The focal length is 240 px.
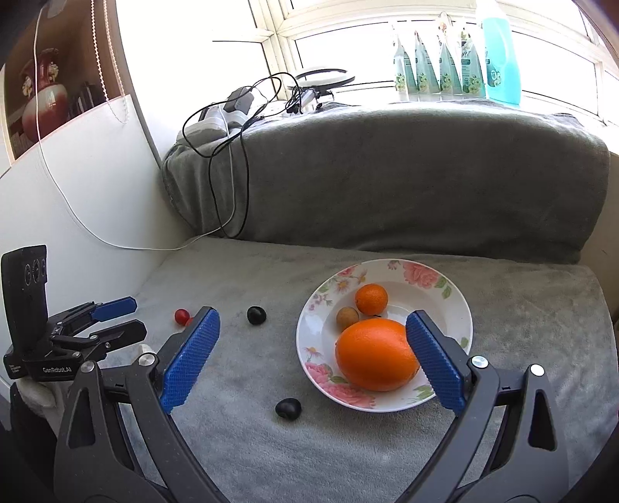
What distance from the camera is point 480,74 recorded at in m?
0.36

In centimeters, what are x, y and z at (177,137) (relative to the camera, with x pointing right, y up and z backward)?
(-28.2, 22.6, -41.3)

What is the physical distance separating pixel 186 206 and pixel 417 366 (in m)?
0.52

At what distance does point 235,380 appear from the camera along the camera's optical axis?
23.0cm

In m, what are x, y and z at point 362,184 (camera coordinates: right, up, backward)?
(0.070, 0.080, -0.310)

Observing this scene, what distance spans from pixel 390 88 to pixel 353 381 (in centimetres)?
98.1

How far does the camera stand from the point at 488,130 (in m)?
0.19

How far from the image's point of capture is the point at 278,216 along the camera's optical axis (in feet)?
1.33

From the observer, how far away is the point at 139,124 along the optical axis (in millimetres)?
377

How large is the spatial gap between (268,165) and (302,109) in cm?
22.6

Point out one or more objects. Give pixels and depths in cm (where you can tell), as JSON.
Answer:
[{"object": "grey padded backrest", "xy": [386, 174], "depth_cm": 28.7}, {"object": "small mandarin", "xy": [371, 298], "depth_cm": 24.2}, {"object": "floral plate", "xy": [457, 305], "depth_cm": 20.9}, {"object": "brown longan", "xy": [346, 317], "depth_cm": 24.2}, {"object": "white wall panel", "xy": [77, 185]}]

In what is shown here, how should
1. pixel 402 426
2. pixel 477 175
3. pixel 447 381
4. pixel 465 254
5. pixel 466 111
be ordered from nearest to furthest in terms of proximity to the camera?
1. pixel 447 381
2. pixel 402 426
3. pixel 466 111
4. pixel 477 175
5. pixel 465 254

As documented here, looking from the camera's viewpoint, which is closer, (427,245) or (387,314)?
(387,314)

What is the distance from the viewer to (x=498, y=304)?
0.21 metres

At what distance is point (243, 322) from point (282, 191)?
0.20 metres

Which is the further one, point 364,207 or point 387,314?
point 364,207

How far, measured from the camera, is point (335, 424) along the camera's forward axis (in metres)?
0.17

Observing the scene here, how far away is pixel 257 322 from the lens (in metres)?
0.29
